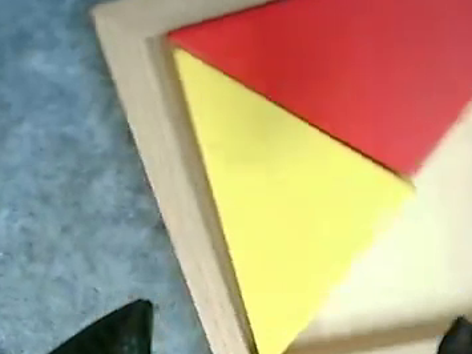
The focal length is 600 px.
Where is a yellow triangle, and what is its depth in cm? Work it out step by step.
Pixel: (287, 194)
Opposite edges: (217, 209), (377, 164)
Span in pixels = sqrt((377 - 217)^2 + (209 - 164)^2) = 166 px
True span: about 4.1 cm
Depth = focal length * true span / span in pixels = 600 * 4.1 / 166 = 14.8 cm
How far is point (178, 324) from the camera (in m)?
0.181
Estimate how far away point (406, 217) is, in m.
0.158
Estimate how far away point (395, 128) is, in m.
0.139
